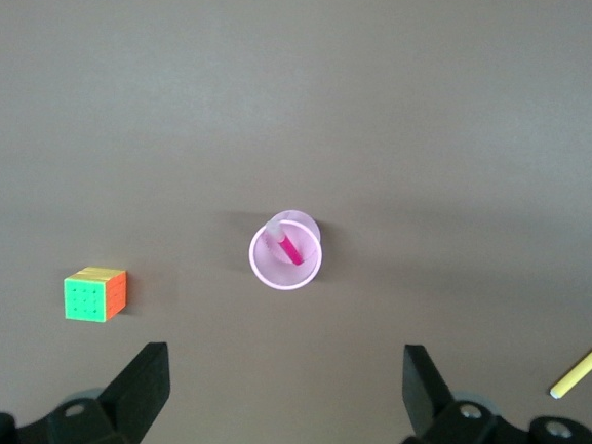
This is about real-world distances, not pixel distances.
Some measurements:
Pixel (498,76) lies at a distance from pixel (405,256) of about 28 cm.
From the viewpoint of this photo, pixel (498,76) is 52 cm away.
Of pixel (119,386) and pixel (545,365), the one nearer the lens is pixel (119,386).
